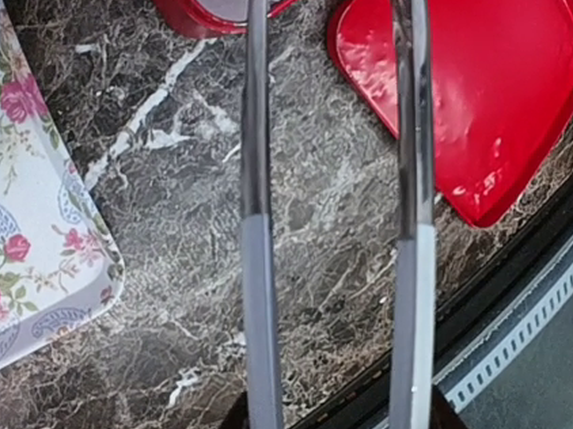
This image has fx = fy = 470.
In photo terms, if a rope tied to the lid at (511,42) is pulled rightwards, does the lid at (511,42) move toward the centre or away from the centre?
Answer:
away from the centre
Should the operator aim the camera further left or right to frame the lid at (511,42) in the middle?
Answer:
right
